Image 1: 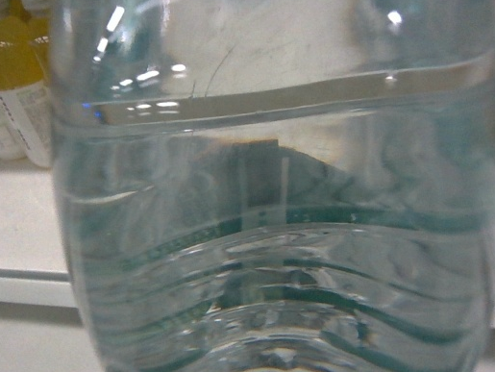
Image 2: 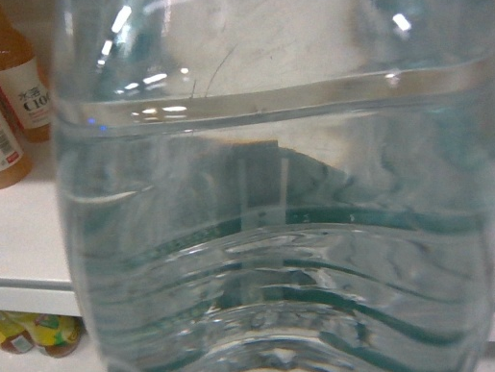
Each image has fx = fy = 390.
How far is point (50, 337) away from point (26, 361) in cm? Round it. Estimated: 9 centimetres.
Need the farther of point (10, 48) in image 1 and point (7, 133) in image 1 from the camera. Looks like point (7, 133) in image 1.
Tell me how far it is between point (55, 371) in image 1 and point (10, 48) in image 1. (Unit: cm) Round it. Around 46 centimetres, point to point.
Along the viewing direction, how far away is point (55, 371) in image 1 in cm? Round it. It's about 56 centimetres away.
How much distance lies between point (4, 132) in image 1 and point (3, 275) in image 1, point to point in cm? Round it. Somewhere around 19 centimetres.
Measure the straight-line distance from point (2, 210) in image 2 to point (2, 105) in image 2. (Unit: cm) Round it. Straight line: 14 centimetres.
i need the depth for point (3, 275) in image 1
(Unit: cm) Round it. Its depth is about 33 centimetres.
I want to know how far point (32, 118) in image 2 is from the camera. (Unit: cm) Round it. Its depth is about 50 centimetres.
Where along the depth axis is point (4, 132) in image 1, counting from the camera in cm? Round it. Depth: 44 centimetres.
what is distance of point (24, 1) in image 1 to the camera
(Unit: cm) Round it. About 36 centimetres.
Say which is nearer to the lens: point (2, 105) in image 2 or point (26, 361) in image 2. Point (2, 105) in image 2 is nearer the lens.
